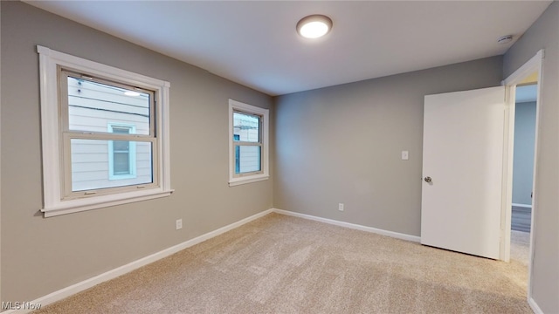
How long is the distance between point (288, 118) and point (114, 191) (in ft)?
9.49

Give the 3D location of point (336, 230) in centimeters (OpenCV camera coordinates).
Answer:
(89, 115, 346)

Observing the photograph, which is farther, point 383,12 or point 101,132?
point 101,132

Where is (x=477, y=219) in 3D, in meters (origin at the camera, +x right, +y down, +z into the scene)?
(2.30, 0.73, 2.57)

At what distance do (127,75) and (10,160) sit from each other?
114 cm

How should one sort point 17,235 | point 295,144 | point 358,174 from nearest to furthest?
point 17,235, point 358,174, point 295,144

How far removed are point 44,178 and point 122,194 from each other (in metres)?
0.59

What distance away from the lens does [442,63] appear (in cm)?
274

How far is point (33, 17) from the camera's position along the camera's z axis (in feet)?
5.54

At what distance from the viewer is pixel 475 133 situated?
255 centimetres

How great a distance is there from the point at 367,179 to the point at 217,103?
8.33 ft

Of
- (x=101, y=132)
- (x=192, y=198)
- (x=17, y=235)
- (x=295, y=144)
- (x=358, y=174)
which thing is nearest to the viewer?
(x=17, y=235)

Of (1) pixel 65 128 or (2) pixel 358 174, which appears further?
(2) pixel 358 174

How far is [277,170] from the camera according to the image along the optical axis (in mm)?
4391

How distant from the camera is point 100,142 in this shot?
6.94 feet

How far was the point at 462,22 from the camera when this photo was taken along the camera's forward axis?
6.14 ft

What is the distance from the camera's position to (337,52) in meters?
2.45

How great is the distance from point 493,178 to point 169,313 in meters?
3.48

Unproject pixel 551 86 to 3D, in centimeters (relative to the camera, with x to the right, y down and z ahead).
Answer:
(198, -51, 161)

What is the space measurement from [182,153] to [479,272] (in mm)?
3510

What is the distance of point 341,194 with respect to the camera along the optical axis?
366 centimetres

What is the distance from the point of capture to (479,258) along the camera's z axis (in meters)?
2.55

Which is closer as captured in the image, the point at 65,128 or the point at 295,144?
the point at 65,128
